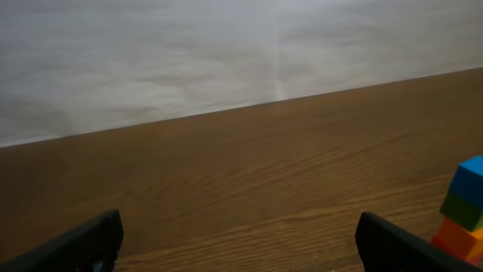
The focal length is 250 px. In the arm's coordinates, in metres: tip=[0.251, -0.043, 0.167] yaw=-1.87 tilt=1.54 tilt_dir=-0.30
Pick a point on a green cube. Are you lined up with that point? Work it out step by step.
Green cube: at (458, 210)
Spot straight below the gripper: below the image
Offset right in the image ≈ 0.185 m
Offset up in the image ≈ 0.104 m
Image right, in the arm's axes = (cos(yaw), sin(yaw)) = (cos(-1.87), sin(-1.87)) = (-0.295, -0.956)
Image up, in the arm's axes = (-sin(yaw), cos(yaw)) = (0.956, -0.295)
Move = offset right × image right + offset up × image up = 0.185 × (-0.295, -0.956) + 0.104 × (0.956, -0.295) = (0.045, -0.208) m
New position = tip + move = (0.251, -0.043) + (0.045, -0.208) = (0.296, -0.251) m
Length of the move = √(0.045² + (-0.208)²) = 0.213 m
Lined up (within 0.02 m)? 0.213 ≥ 0.02, so no
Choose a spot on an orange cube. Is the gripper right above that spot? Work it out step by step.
Orange cube: at (462, 241)
Spot straight below the gripper: below the image
Offset right in the image ≈ 0.192 m
Offset up in the image ≈ 0.096 m
Image right, in the arm's axes = (cos(yaw), sin(yaw)) = (cos(-1.87), sin(-1.87)) = (-0.295, -0.956)
Image up, in the arm's axes = (-sin(yaw), cos(yaw)) = (0.956, -0.295)
Move = offset right × image right + offset up × image up = 0.192 × (-0.295, -0.956) + 0.096 × (0.956, -0.295) = (0.035, -0.212) m
New position = tip + move = (0.251, -0.043) + (0.035, -0.212) = (0.286, -0.255) m
Length of the move = √(0.035² + (-0.212)²) = 0.215 m
Lined up (within 0.02 m)? 0.215 ≥ 0.02, so no
